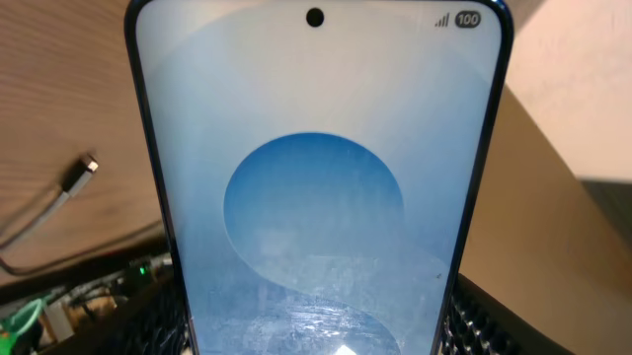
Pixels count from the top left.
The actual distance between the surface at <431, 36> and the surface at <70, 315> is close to 0.534 meters.
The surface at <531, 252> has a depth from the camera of 0.801 meters.
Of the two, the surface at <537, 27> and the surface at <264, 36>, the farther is the surface at <537, 27>.
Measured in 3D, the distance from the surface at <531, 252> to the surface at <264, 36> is 0.945 meters.
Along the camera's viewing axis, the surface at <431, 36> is 0.061 meters out.
